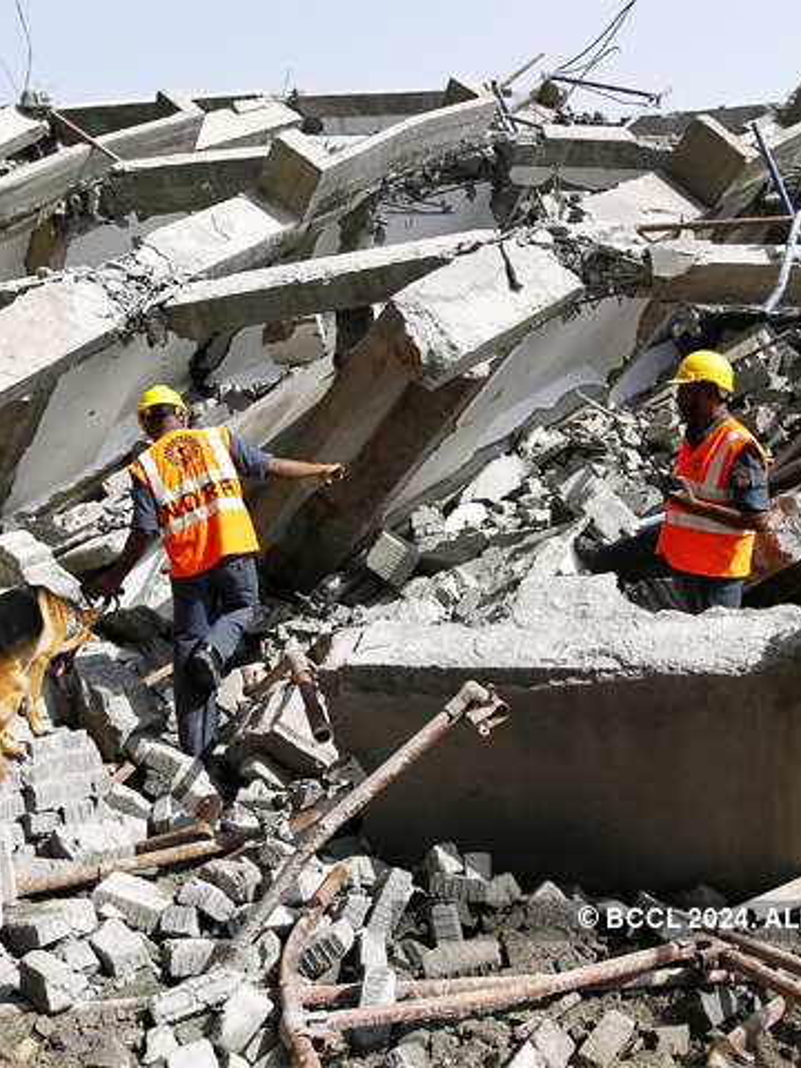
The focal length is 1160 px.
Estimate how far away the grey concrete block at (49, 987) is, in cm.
342.0
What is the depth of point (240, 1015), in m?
3.193
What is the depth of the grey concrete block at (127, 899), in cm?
387.7
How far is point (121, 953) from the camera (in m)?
3.631
